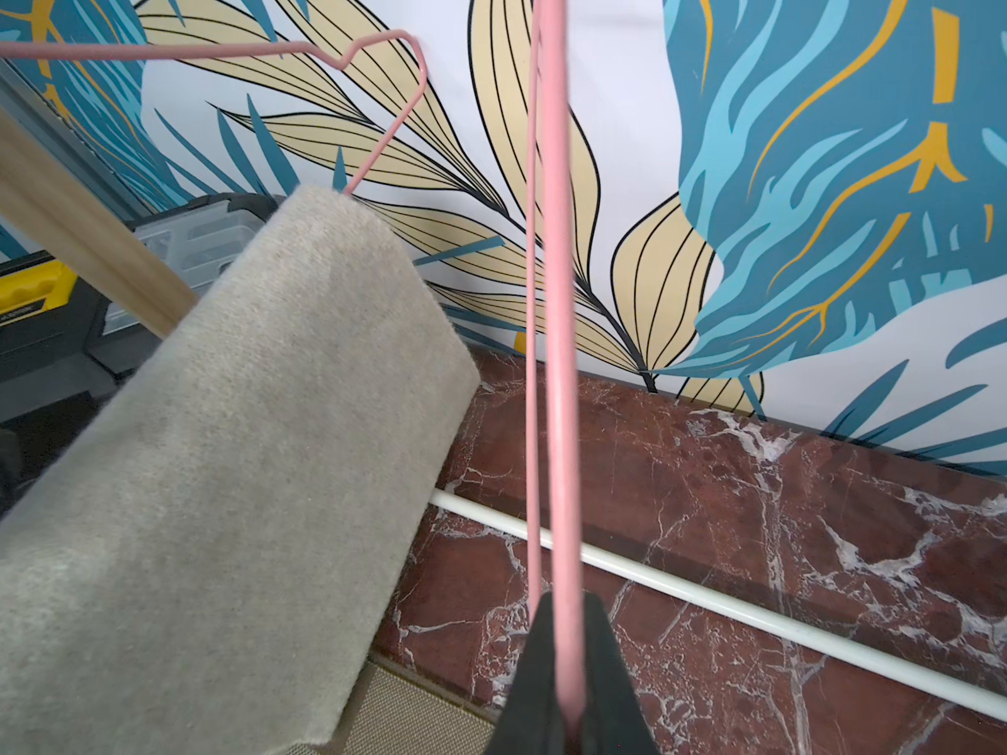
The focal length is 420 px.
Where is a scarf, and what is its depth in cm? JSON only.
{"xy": [236, 457], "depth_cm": 20.7}
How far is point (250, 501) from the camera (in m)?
0.216
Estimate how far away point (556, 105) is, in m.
0.057
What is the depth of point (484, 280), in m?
0.423
